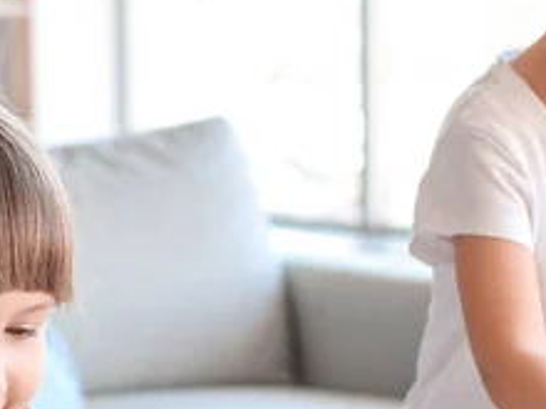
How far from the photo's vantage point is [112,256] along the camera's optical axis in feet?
10.5

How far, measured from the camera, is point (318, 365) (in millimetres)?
3303

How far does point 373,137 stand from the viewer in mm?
4872

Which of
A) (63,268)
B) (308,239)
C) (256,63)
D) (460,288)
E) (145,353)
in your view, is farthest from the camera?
(256,63)

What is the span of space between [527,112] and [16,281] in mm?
629

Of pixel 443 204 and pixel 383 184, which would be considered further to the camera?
pixel 383 184

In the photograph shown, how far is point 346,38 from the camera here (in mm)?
5061

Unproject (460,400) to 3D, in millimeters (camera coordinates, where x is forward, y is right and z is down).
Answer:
(1754, 174, 183)

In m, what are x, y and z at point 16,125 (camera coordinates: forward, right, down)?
(1.29, -0.18, -0.05)

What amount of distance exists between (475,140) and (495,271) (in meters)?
0.14

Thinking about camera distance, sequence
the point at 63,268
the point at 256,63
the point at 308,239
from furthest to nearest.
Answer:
1. the point at 256,63
2. the point at 308,239
3. the point at 63,268

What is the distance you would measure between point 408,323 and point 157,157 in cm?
56

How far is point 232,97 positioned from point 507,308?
13.6 ft

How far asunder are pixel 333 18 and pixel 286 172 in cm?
48

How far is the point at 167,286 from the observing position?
3227 mm

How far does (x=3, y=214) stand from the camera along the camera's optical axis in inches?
47.8

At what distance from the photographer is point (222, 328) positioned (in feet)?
10.7

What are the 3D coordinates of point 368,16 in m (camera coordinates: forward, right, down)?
(4.84, 0.24, -0.48)

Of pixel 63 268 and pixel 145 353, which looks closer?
pixel 63 268

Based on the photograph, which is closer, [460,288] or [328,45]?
[460,288]

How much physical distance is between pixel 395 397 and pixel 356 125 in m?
1.96

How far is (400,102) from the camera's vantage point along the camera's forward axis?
4.86m

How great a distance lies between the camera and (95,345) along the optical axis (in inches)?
125
